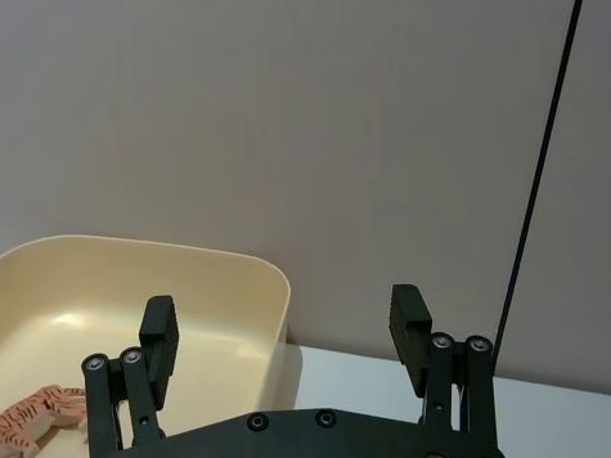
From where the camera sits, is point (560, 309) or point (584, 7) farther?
point (560, 309)

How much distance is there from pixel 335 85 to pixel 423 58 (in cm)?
5.5

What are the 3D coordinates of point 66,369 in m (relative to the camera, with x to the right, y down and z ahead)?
(-0.189, 0.111, 0.394)

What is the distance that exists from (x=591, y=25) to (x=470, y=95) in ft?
0.228

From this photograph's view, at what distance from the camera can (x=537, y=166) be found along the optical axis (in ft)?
1.054

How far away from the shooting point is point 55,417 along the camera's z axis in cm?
33.7

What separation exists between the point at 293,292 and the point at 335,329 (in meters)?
0.048

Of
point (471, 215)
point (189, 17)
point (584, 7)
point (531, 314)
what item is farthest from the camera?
point (531, 314)

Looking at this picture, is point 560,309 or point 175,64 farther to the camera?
point 560,309

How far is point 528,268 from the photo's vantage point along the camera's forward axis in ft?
1.183

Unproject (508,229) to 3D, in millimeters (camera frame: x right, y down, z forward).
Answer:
(135, 0, 348)

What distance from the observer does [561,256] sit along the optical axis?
13.80 inches

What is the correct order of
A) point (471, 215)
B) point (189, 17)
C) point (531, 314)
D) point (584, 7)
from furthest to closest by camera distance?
point (531, 314) → point (471, 215) → point (189, 17) → point (584, 7)

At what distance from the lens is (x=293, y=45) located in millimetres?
308

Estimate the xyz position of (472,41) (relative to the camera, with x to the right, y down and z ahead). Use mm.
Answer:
(95, -107, 289)

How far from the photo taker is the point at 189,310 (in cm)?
42.9

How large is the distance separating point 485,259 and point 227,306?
0.665 feet

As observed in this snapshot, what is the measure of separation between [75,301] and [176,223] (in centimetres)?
12.8

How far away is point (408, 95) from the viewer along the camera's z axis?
1.023 ft

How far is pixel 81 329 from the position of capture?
429 millimetres

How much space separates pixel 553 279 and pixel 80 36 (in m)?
0.366

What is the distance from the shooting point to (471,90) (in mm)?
303
